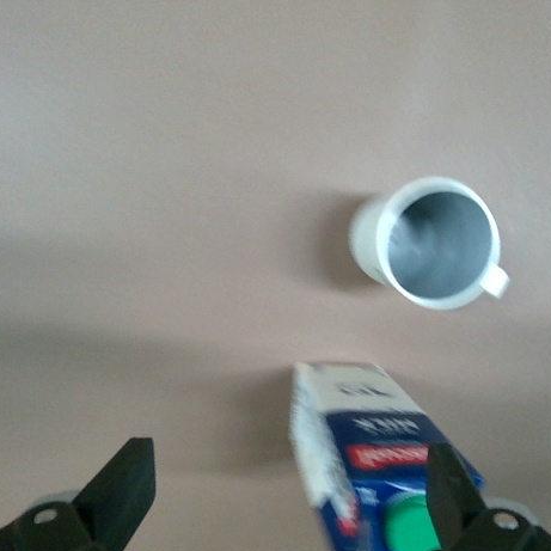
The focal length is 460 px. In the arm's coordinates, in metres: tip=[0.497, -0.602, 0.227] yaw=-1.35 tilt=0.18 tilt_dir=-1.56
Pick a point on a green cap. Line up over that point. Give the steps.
Green cap: pixel (410, 537)
Spot straight below the gripper: (261, 334)
Gap right in the picture ≈ 0.057 m
Gap up in the picture ≈ -0.057 m
Picture right, in the arm's axes = (cos(yaw), sin(yaw)) = (cos(-1.35), sin(-1.35)) = (0.219, -0.976)
Picture up, in the arm's axes = (-sin(yaw), cos(yaw)) = (0.976, 0.219)
Move = gap right × picture right + gap up × picture up = 0.057 × (0.219, -0.976) + (-0.057) × (0.976, 0.219) = (-0.043, -0.068) m
New position = tip + move = (0.497, -0.602) + (-0.043, -0.068) = (0.454, -0.670) m
Distance to move = √((-0.043)² + (-0.068)²) = 0.080 m
Lined up already (within 0.02 m)? 0.080 ≥ 0.02, so no
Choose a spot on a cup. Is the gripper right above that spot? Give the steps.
Cup: pixel (424, 239)
Spot straight below the gripper: (261, 334)
Gap right in the picture ≈ 0.141 m
Gap up in the picture ≈ 0.076 m
Picture right, in the arm's axes = (cos(yaw), sin(yaw)) = (cos(-1.35), sin(-1.35)) = (0.219, -0.976)
Picture up, in the arm's axes = (-sin(yaw), cos(yaw)) = (0.976, 0.219)
Move = gap right × picture right + gap up × picture up = 0.141 × (0.219, -0.976) + 0.076 × (0.976, 0.219) = (0.105, -0.121) m
New position = tip + move = (0.497, -0.602) + (0.105, -0.121) = (0.602, -0.723) m
Distance to move = √(0.105² + (-0.121)²) = 0.160 m
Lined up (within 0.02 m)? 0.160 ≥ 0.02, so no
